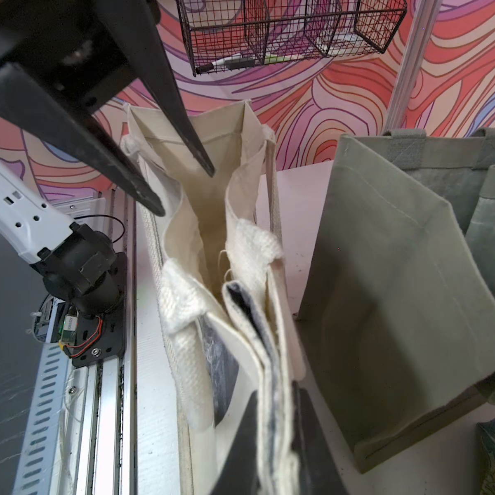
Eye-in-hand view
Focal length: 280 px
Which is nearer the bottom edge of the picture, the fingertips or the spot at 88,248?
The fingertips
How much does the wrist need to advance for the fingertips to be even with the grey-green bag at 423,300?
0.106 metres
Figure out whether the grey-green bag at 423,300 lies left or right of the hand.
Right
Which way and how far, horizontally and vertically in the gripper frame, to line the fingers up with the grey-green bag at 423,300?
Right by 0.103 metres and down by 0.037 metres
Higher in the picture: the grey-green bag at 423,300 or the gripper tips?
The grey-green bag at 423,300
